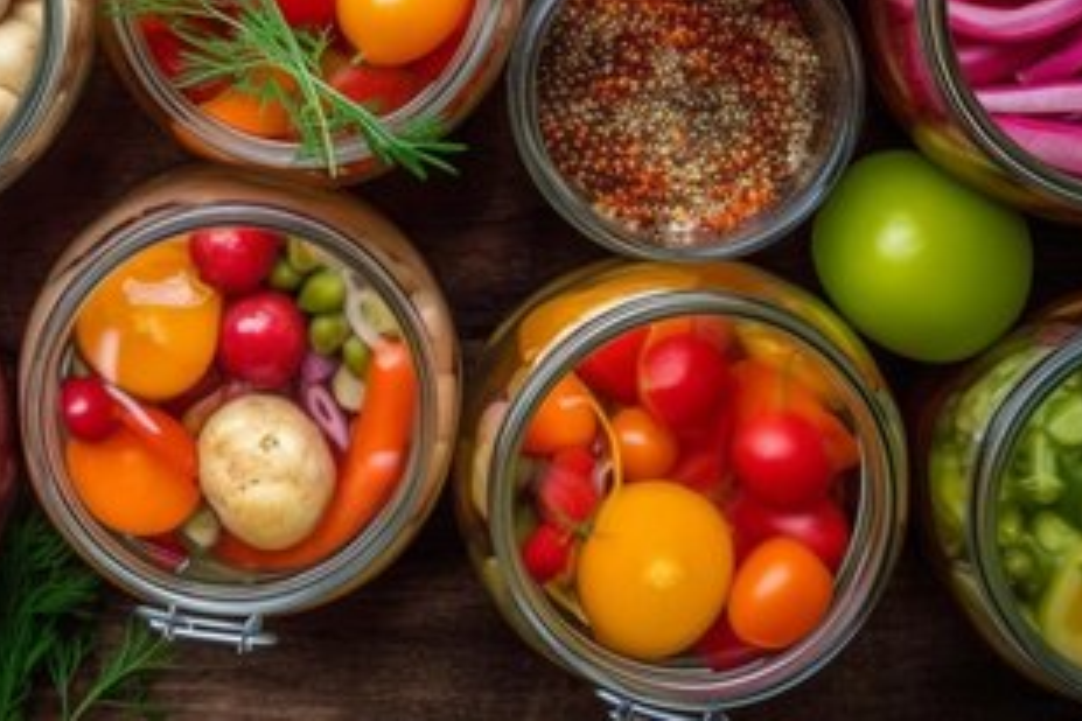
1. Does a 90 millimetres opening suffice to grasp the green tomato at <922, 257> across its width? Write 1 for yes and 0 for no.
1
2. To grasp the glass jar at <236, 390>, what opening width is needed, in mm? A rough figure will do.
101
3. Guess how far the dill sprig at <253, 29> is from the lens. Answer in mm. A rough figure will do.
676
4. Distance of the glass jar at <236, 390> from the lens, in mm? A rough figure will do.
703
